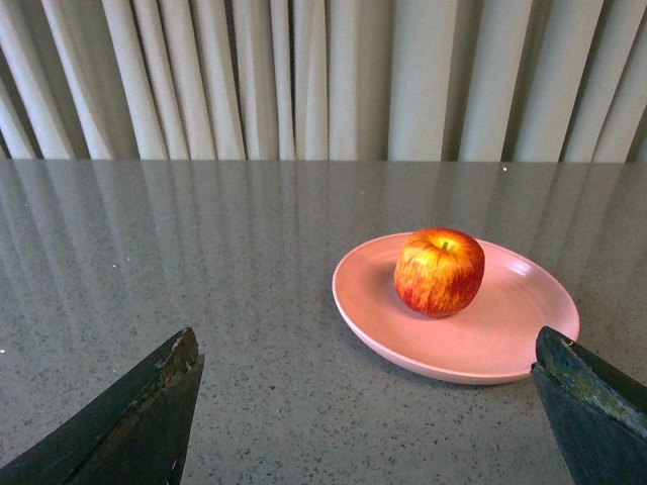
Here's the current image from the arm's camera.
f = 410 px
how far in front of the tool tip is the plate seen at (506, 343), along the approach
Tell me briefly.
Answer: 15.7 cm forward.
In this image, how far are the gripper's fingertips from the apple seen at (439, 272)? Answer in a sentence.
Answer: I estimate 21.5 cm.
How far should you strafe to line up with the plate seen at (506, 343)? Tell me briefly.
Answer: Roughly 13.5 cm to the right.
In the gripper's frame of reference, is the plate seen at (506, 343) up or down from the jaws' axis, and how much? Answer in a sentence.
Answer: You'd move 15.1 cm down.
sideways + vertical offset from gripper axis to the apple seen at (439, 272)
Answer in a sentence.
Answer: Shift 7.8 cm to the right and 9.7 cm down.
